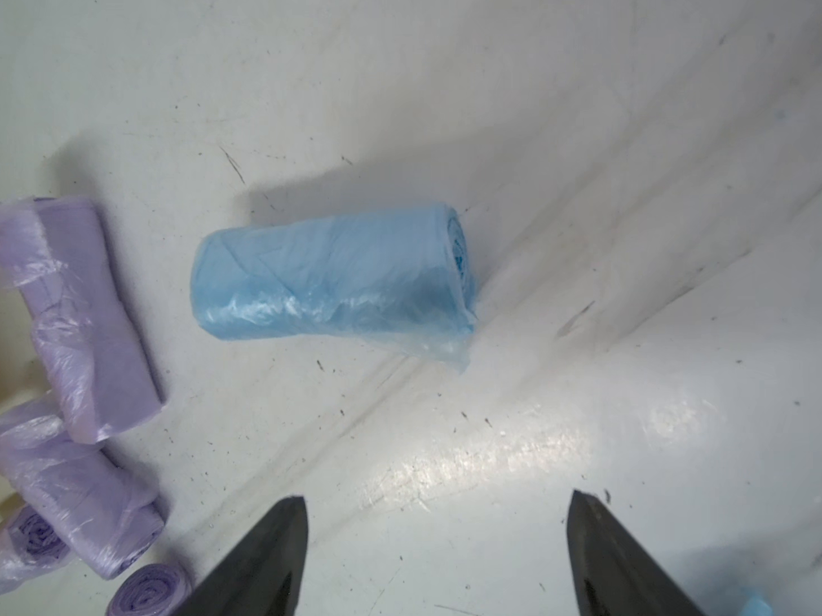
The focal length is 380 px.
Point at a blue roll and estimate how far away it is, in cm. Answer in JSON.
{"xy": [371, 275], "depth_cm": 11.3}
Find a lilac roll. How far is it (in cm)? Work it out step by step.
Location: (97, 507)
Endpoints: (5, 413), (144, 551)
Size in pixels = sqrt((144 - 5)**2 + (551 - 413)**2) = 196 px
Real size ~ 9.6 cm
Depth = focal length * real size / size in pixels = 380 * 9.6 / 196 = 18.6 cm
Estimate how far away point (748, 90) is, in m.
0.109
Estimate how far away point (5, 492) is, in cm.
25.9
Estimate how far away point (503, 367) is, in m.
0.143
